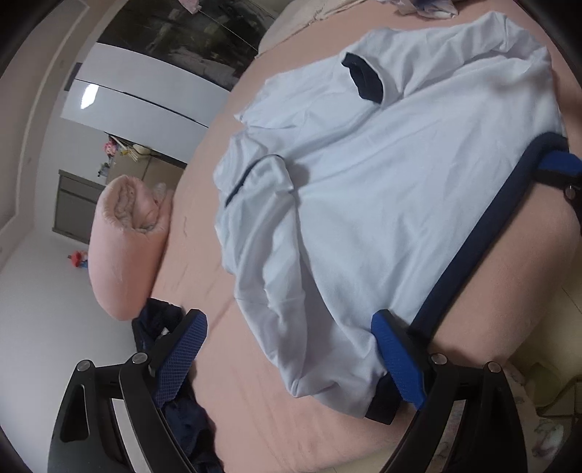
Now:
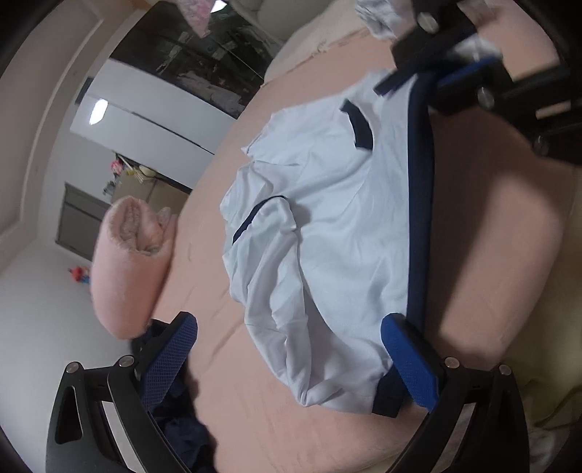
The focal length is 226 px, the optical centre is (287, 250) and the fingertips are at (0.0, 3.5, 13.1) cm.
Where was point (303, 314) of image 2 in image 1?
[299, 290]
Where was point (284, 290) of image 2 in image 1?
[279, 260]
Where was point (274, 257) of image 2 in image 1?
[268, 221]
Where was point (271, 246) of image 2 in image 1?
[266, 209]
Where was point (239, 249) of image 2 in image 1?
[231, 215]
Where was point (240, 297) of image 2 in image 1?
[233, 268]
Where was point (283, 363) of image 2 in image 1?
[275, 344]
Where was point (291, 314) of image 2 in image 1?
[285, 290]
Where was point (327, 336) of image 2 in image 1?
[325, 319]
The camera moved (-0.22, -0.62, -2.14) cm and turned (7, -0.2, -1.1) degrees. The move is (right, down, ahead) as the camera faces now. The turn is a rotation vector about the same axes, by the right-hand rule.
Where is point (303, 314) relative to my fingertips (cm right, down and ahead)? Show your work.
Same point in image 1: (299, 290)
Lens distortion: small
Corrected for the turn = (299, 290) rotated by (-7, 0.2, 1.1) degrees = (299, 320)
Shift in y = 320 - 314 = 6 px, too small to triangulate
Depth by eye ≈ 14.0 cm
Right of the camera = (x - centre x) · depth / focal length = (303 - 287) · 14.0 / 226 = 1.0 cm
Down from the camera = (y - centre y) · depth / focal length = (314 - 250) · 14.0 / 226 = 4.0 cm
Offset = (right, down, depth) - fingertips = (1.0, 4.0, 14.0) - (0.0, 3.5, 13.1) = (1.0, 0.5, 0.9) cm
Would closing now pinch that exact spot? maybe
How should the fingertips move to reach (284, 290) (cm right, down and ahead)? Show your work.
Same point in image 1: (279, 260)
Lens distortion: small
Corrected for the turn = (279, 260) rotated by (-7, 0.2, 1.1) degrees = (279, 288)
Shift in x = 279 - 284 = -5 px, too small to triangulate
Depth by eye ≈ 16.0 cm
Right of the camera = (x - centre x) · depth / focal length = (284 - 287) · 16.0 / 226 = -0.2 cm
Down from the camera = (y - centre y) · depth / focal length = (290 - 250) · 16.0 / 226 = 2.8 cm
Offset = (right, down, depth) - fingertips = (-0.2, 2.8, 16.0) - (0.0, 3.5, 13.1) = (-0.2, -0.7, 2.9) cm
Would closing now pinch that exact spot? no
